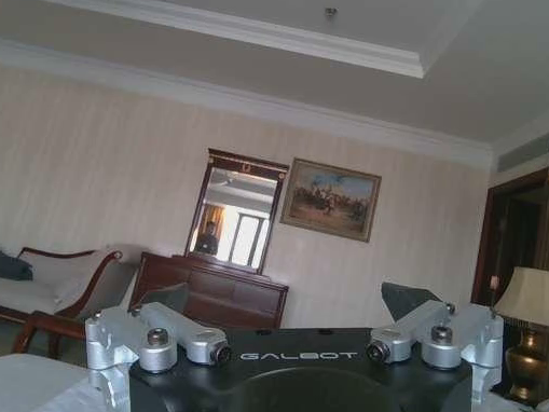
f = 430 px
Between the point at (546, 101) and the point at (456, 46), the object deeper in the scene is the point at (546, 101).
The camera sees the point at (19, 361) at a depth of 1.54 metres.
The point at (370, 53) lies at roughly 2.90 metres from the camera.
Between the point at (16, 1) and the point at (546, 101), the distance is 3.83 metres.
The depth of the point at (134, 125) is 3.83 metres.
The point at (16, 1) sits 3.05 metres from the camera.
Looking through the camera, the point at (504, 236) is about 3.52 metres away.
